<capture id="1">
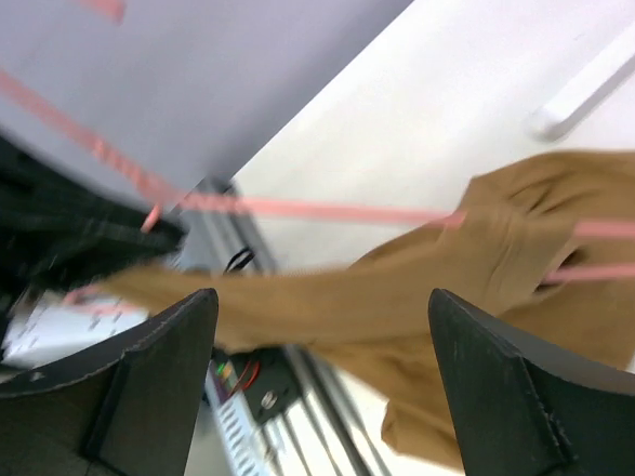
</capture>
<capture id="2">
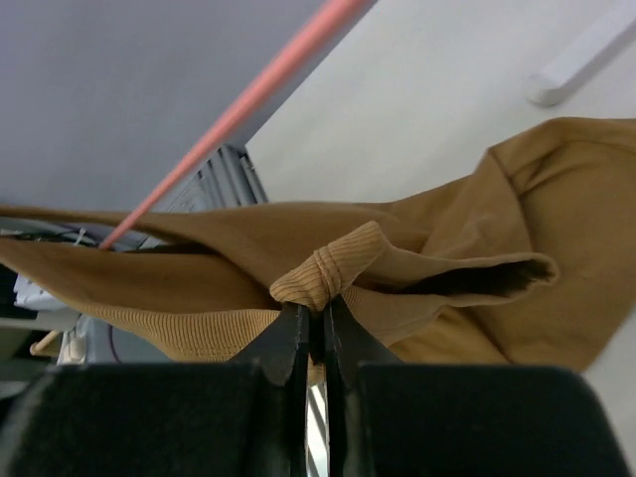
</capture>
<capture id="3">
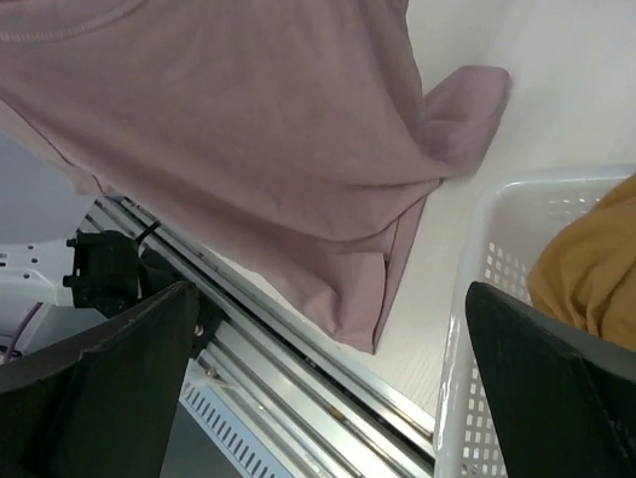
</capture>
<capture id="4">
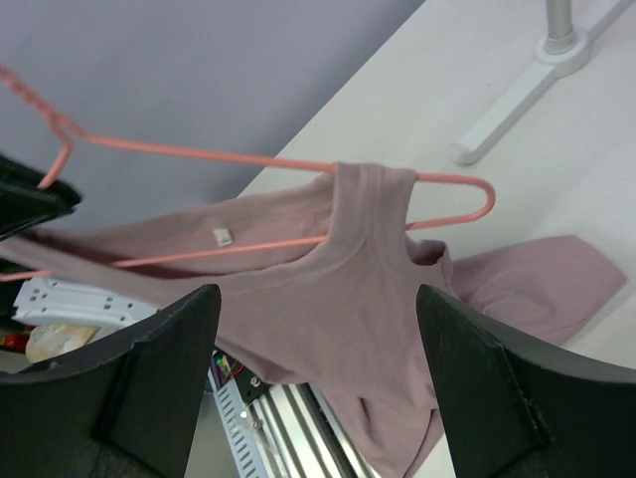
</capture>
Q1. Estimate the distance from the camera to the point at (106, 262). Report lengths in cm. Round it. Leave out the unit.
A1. 28

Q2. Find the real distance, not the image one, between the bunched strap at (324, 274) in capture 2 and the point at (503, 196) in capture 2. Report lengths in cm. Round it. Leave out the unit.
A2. 28

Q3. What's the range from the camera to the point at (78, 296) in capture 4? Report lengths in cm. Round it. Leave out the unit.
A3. 49

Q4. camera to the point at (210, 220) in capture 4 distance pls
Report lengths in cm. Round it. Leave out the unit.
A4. 27

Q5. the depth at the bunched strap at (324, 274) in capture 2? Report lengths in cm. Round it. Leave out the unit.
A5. 12

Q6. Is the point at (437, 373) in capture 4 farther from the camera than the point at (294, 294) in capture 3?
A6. No

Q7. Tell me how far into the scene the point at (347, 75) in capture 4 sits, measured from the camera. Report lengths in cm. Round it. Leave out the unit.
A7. 75

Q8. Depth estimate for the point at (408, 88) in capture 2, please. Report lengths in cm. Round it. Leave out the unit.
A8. 48

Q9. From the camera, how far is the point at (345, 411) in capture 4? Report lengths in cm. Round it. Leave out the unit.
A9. 45

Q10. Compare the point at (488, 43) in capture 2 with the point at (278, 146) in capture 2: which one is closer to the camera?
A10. point at (488, 43) in capture 2

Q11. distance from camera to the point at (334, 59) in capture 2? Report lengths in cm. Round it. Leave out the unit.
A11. 58

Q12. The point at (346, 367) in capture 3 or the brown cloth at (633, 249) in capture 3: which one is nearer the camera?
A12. brown cloth at (633, 249) in capture 3

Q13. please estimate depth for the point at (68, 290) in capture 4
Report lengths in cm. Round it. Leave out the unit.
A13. 49

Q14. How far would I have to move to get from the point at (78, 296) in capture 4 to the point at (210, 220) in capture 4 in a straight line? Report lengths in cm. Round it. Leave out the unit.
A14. 33

